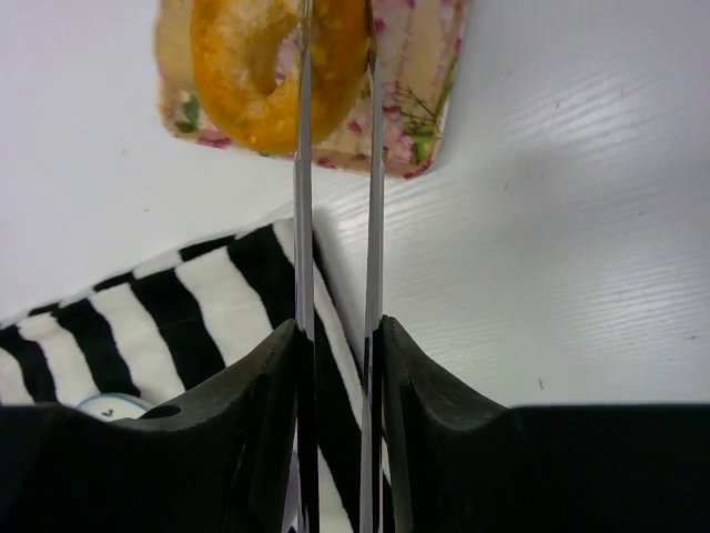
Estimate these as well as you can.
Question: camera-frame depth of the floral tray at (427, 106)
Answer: 25.6 centimetres or so.

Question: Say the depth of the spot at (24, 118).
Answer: 39.8 centimetres, roughly.

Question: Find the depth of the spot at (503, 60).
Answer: It's about 23.8 centimetres away.

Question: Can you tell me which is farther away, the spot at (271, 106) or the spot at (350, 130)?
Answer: That's the spot at (350, 130).

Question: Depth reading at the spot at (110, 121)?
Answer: 35.8 centimetres or so.

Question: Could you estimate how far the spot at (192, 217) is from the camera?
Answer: Depth: 34.8 centimetres.

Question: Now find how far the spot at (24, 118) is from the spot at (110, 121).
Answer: Roughly 11.1 centimetres in a straight line.

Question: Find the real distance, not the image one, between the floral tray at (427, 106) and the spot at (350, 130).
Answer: The distance is about 5.1 centimetres.

